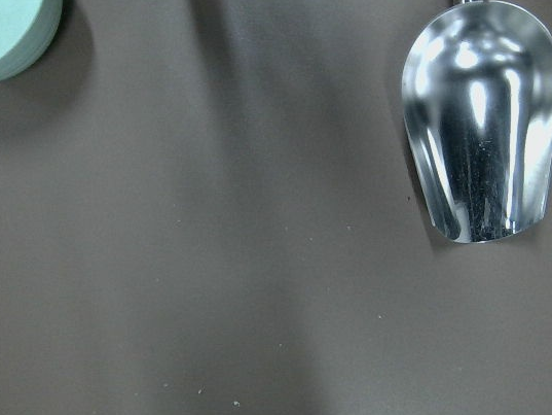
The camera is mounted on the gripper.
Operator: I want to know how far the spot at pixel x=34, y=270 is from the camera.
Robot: about 13.8 inches
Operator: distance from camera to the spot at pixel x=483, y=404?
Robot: about 11.9 inches
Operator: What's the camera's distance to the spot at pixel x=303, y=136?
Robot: about 13.2 inches
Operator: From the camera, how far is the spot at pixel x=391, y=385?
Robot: about 12.3 inches
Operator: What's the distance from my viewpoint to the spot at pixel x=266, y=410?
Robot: about 12.6 inches
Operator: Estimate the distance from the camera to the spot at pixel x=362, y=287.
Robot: about 12.6 inches
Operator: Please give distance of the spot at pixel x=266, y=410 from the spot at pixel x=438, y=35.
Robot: about 10.4 inches
